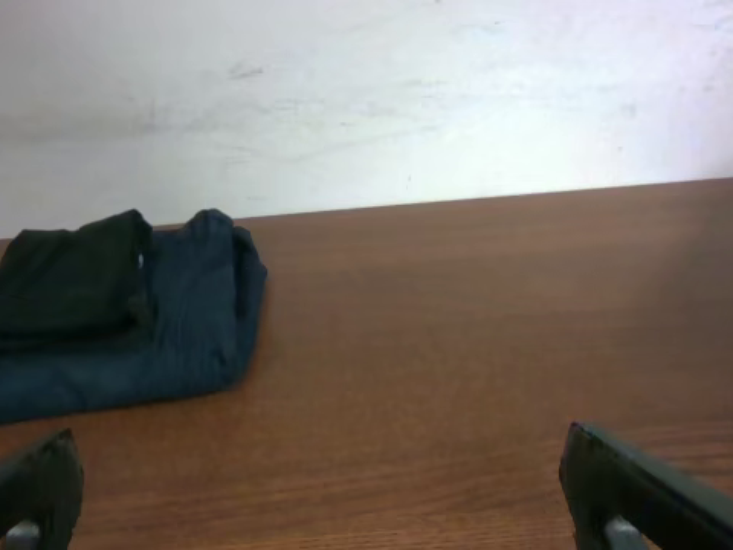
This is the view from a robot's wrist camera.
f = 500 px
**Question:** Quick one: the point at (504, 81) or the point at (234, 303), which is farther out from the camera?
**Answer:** point at (504, 81)

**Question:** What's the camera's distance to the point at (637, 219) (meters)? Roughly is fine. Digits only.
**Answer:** 0.58

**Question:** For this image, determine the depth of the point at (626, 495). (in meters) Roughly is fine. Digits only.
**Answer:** 0.08

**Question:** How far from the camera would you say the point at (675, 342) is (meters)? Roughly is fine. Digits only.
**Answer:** 0.39

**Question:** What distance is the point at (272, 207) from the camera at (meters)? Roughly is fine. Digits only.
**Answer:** 0.62

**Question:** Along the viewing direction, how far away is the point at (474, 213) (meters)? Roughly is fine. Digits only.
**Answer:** 0.61

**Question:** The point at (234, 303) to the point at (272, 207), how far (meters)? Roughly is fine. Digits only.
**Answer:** 0.26

